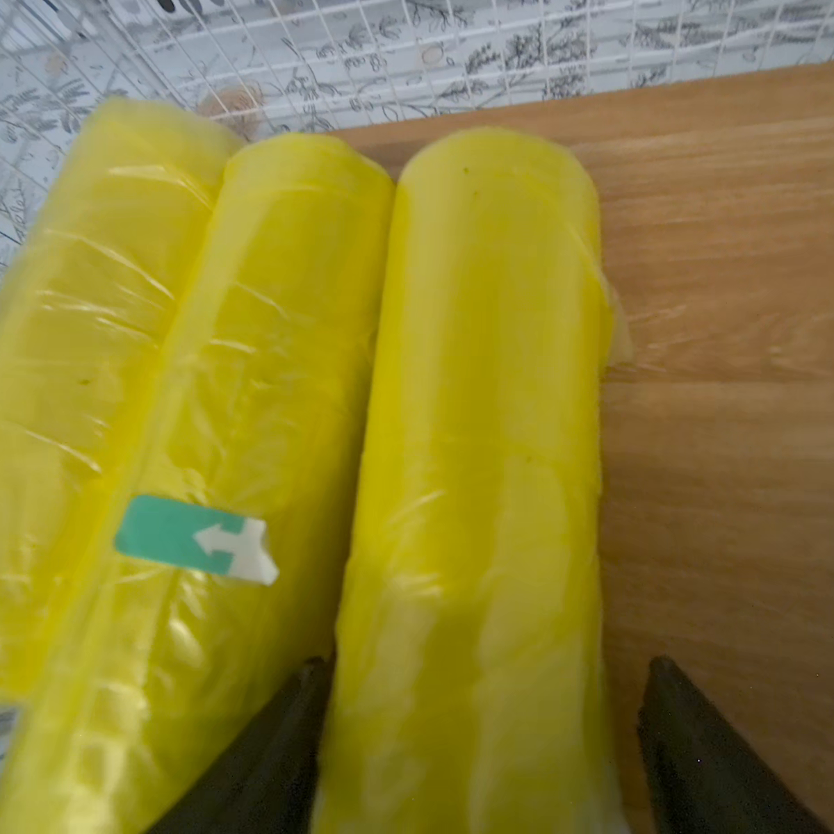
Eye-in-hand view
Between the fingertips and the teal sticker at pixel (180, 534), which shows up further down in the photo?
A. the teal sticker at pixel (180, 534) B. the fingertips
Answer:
B
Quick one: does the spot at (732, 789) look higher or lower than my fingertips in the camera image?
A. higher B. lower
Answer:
B
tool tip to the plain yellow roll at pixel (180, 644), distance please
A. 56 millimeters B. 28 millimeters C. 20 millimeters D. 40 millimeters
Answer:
A
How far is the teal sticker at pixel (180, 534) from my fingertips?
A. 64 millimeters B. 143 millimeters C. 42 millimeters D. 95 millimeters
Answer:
A
